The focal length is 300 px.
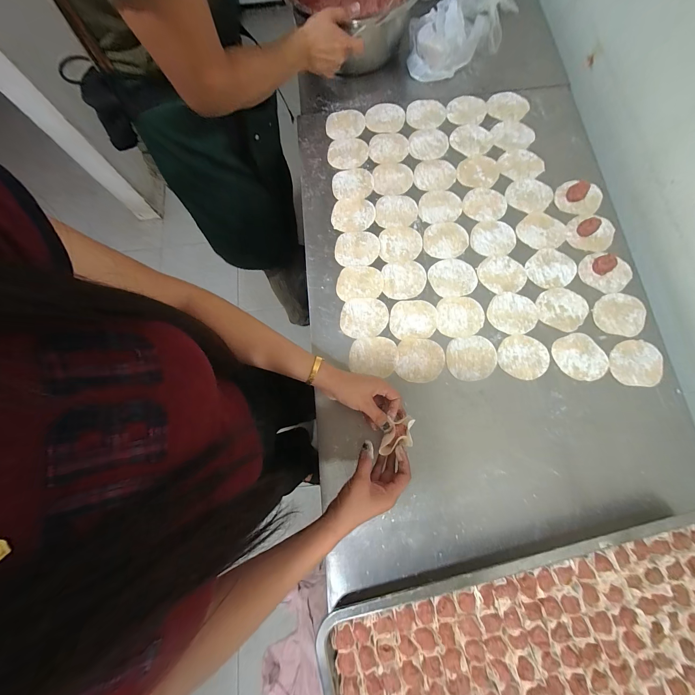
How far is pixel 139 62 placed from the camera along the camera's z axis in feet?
1.448

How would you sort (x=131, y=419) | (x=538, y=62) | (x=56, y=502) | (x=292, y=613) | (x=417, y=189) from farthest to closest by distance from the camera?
(x=292, y=613) > (x=538, y=62) > (x=417, y=189) > (x=131, y=419) > (x=56, y=502)

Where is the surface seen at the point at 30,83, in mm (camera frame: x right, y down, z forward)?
(-1052, -876, 987)

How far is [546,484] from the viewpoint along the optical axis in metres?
0.461

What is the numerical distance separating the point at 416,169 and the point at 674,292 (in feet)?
1.654

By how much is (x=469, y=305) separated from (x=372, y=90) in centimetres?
54.1

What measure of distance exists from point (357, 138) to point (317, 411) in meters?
0.568

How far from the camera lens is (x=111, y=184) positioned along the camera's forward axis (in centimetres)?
132.3

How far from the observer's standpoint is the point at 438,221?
57.9 centimetres

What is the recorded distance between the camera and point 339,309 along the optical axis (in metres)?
0.547

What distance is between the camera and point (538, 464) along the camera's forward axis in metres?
0.467

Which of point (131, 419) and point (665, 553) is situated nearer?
point (131, 419)

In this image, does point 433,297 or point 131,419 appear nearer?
point 131,419

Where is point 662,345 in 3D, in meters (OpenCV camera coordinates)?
(0.549, -0.004, 0.519)

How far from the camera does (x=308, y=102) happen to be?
2.191ft

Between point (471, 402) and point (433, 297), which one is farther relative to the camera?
point (433, 297)

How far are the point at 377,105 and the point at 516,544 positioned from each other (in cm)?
85.8

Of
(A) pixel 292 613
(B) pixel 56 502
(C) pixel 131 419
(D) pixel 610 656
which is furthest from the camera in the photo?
(A) pixel 292 613

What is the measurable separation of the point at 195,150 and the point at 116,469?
623 mm

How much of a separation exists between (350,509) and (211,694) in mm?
1351

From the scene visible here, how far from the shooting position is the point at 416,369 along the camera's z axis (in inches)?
20.18

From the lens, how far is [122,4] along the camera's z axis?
1.135 feet

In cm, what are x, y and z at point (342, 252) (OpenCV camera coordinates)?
(-0.9, -18.3, 57.1)
